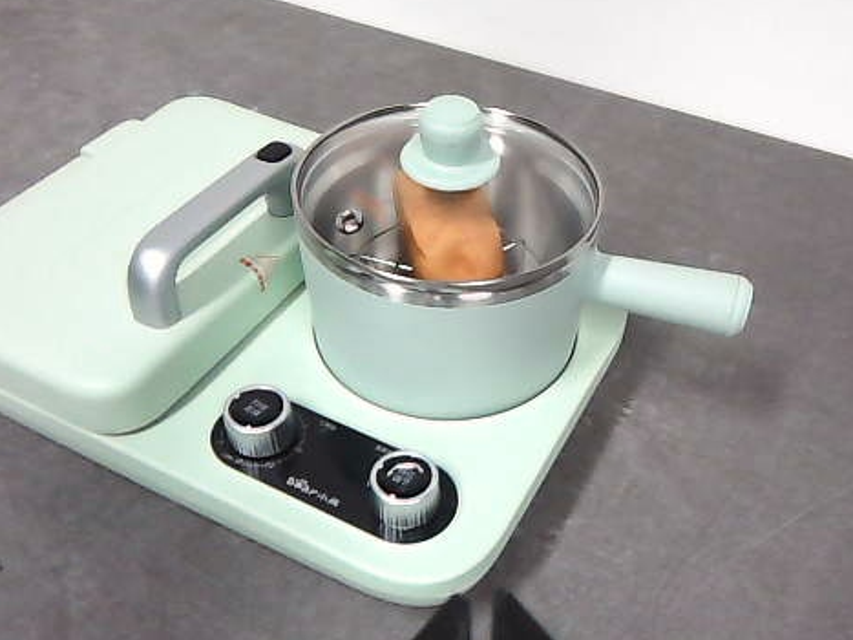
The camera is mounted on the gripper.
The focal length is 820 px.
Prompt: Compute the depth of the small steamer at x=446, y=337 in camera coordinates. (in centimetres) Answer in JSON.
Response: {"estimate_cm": 38.8}

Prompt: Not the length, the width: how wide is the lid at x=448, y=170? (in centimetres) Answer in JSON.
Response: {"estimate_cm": 10.0}

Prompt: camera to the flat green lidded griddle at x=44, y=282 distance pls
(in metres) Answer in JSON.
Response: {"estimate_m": 0.438}

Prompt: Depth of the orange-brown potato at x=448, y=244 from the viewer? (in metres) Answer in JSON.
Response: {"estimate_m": 0.415}

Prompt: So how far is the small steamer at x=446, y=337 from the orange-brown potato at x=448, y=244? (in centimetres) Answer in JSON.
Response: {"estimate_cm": 5.7}

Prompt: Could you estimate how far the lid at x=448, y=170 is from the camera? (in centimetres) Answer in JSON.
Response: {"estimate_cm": 39.6}

